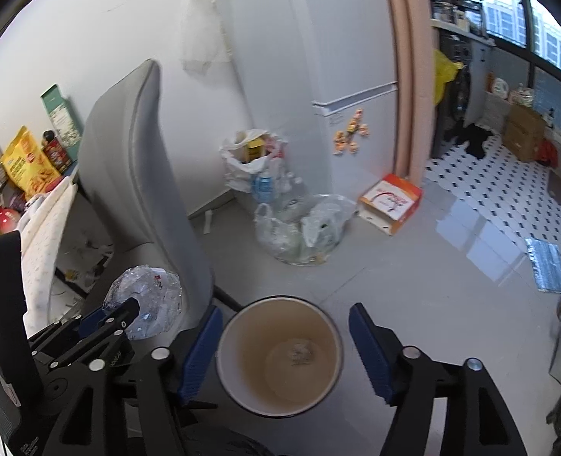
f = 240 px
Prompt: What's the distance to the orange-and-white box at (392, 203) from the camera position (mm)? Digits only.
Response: 955

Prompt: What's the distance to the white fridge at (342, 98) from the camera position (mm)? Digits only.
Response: 671

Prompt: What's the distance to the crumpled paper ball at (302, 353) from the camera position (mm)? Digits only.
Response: 563

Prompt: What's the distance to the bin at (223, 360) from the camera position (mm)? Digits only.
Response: 407

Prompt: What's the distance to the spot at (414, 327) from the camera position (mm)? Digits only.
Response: 697

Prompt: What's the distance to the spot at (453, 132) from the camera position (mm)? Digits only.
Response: 1246

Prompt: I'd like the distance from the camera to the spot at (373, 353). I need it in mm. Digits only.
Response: 79

